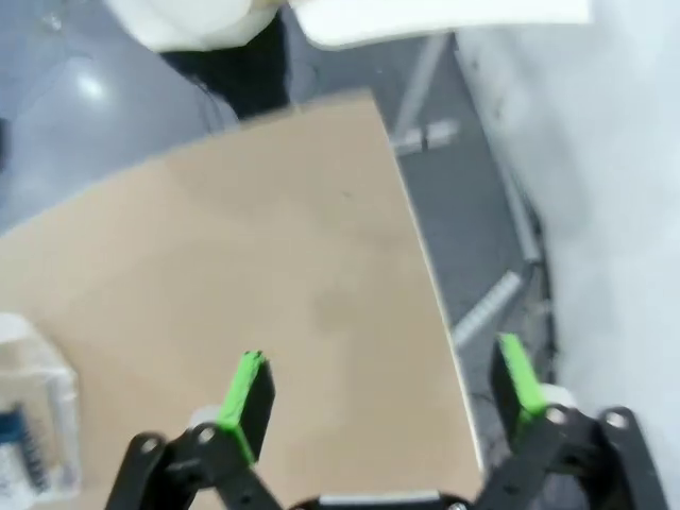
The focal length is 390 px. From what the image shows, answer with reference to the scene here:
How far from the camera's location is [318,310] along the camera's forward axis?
44.7cm

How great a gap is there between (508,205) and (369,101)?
1.16 metres

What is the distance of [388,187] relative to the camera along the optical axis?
469mm

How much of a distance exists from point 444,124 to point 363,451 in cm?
138.7

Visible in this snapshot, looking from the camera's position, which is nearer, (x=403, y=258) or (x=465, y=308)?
(x=403, y=258)

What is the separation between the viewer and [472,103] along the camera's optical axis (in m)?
1.52

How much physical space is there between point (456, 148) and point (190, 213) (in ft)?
4.17

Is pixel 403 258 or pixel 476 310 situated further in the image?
pixel 476 310

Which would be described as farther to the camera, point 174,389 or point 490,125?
point 490,125

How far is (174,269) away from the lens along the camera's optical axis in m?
0.45

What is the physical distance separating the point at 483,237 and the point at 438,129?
478 mm

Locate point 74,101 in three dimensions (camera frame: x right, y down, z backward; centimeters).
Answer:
(-138.0, -82.3, -150.5)

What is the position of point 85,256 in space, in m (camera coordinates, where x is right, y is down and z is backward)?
(-0.357, -0.009, -0.448)

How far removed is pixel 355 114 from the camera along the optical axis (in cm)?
48.3

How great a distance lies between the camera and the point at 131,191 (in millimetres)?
459

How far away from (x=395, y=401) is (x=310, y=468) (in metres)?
0.13

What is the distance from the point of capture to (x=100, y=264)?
44.8 centimetres

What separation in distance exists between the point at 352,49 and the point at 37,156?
1.64 metres

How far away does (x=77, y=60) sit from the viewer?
1552 millimetres

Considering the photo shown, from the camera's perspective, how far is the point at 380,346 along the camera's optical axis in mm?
441

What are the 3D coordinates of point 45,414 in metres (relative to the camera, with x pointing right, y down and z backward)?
(-0.444, 0.225, -0.415)
